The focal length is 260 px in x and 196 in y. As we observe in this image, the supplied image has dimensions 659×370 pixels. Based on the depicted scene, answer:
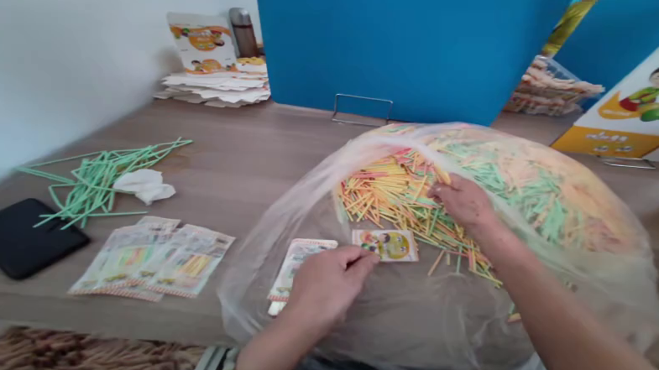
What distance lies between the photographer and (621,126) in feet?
1.60

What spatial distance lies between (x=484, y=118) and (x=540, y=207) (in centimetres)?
32.7

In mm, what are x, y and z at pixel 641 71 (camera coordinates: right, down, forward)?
(587, -276, 352)

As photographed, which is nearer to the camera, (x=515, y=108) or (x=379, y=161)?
(x=379, y=161)

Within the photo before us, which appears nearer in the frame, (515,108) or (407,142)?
(407,142)

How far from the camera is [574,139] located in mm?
540

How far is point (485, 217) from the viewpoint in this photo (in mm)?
302

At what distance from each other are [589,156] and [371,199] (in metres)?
0.64

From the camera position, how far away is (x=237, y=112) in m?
0.70

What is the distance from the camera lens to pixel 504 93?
530 millimetres

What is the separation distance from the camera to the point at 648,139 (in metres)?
0.51

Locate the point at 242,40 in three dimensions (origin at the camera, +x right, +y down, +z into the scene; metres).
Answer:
(-0.307, -0.685, 0.903)

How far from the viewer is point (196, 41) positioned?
653 mm

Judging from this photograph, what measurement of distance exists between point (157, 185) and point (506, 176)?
0.63m

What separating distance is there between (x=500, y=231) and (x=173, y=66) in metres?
0.94

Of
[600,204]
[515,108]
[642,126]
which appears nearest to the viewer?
[600,204]

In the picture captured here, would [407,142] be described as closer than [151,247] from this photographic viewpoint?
No

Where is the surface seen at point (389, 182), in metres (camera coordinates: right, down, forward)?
(0.117, -0.007, 0.496)

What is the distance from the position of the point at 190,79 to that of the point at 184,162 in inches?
12.55

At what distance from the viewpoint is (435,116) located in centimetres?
61.8

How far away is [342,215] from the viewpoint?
1.560 feet

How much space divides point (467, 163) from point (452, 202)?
194mm

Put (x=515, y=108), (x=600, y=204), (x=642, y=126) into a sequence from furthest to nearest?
(x=515, y=108), (x=642, y=126), (x=600, y=204)
